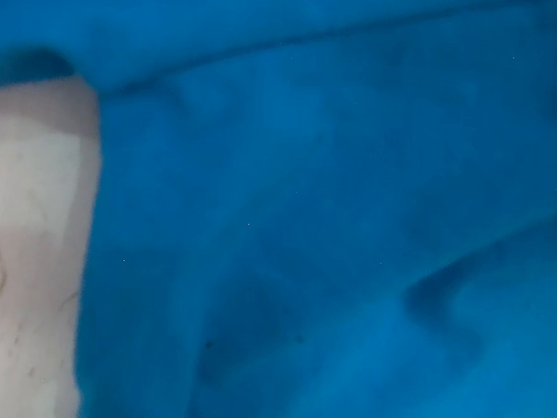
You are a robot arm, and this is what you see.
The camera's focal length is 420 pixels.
Nearer to camera: the point at [212, 111], or the point at [534, 201]? Answer in JSON.
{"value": "point at [212, 111]"}
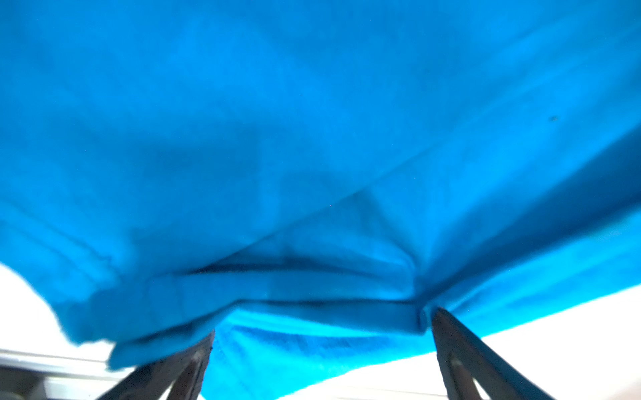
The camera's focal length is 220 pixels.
Nearer to camera: the point at [424, 350], or the point at [467, 207]? Answer in JSON.
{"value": "point at [467, 207]"}
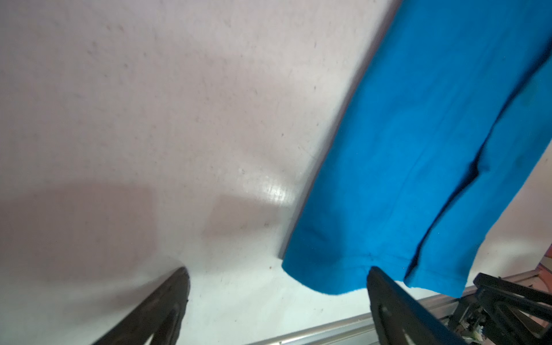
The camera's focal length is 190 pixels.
Nearer to camera: the point at [227, 48], or the point at [244, 265]? Answer in JSON.
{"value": "point at [227, 48]"}
